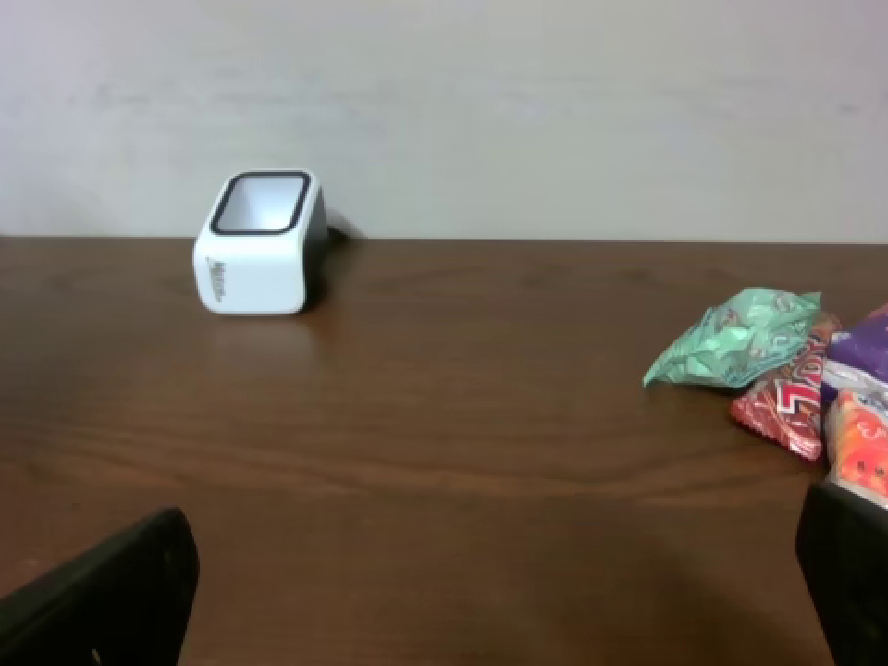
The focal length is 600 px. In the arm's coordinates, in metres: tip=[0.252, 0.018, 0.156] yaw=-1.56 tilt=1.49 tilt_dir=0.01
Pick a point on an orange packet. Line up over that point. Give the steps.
Orange packet: pixel (879, 437)
Going straight down, the gripper lands: below the image
Error right in the image: about 0.199 m
Error up in the image: about 0.174 m
Image right, in the arm's axes = (cos(yaw), sin(yaw)) = (cos(-1.56), sin(-1.56)) = (0.011, -1.000)
Image up, in the arm's axes = (-sin(yaw), cos(yaw)) = (1.000, 0.011)
Move = error right * image right + error up * image up = 0.199 * (0.011, -1.000) + 0.174 * (1.000, 0.011) = (0.176, -0.197) m
Target = tip + move = (0.252, 0.018) + (0.176, -0.197) = (0.428, -0.179) m
Length of the move = sqrt(0.176^2 + (-0.197)^2) = 0.264 m
Lined up before the move (within 0.02 m)? 0.264 >= 0.02, so no
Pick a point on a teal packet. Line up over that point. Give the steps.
Teal packet: pixel (748, 335)
Going straight down, the gripper lands: below the image
Error right in the image: about 0.162 m
Error up in the image: about 0.258 m
Image right, in the arm's axes = (cos(yaw), sin(yaw)) = (cos(-1.56), sin(-1.56)) = (0.011, -1.000)
Image up, in the arm's axes = (-sin(yaw), cos(yaw)) = (1.000, 0.011)
Move = error right * image right + error up * image up = 0.162 * (0.011, -1.000) + 0.258 * (1.000, 0.011) = (0.260, -0.159) m
Target = tip + move = (0.252, 0.018) + (0.260, -0.159) = (0.512, -0.141) m
Length of the move = sqrt(0.260^2 + (-0.159)^2) = 0.305 m
Lined up before the move (within 0.02 m)? 0.305 >= 0.02, so no
